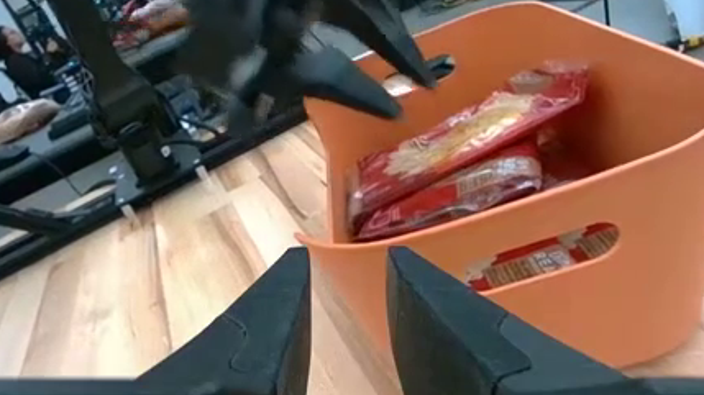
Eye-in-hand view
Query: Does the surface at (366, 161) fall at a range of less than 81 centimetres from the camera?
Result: yes
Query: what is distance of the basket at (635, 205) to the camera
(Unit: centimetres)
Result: 20.7
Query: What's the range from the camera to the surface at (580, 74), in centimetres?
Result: 33.2
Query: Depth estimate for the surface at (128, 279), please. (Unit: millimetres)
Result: 512
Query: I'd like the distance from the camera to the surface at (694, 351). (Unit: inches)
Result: 10.1
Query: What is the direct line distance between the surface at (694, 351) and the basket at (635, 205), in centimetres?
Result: 9.7
